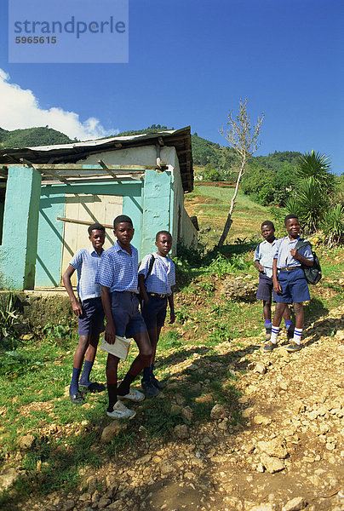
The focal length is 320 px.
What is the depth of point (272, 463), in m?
2.266
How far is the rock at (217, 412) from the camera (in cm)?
286.9
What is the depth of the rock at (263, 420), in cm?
276.8
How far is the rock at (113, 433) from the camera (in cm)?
261.1
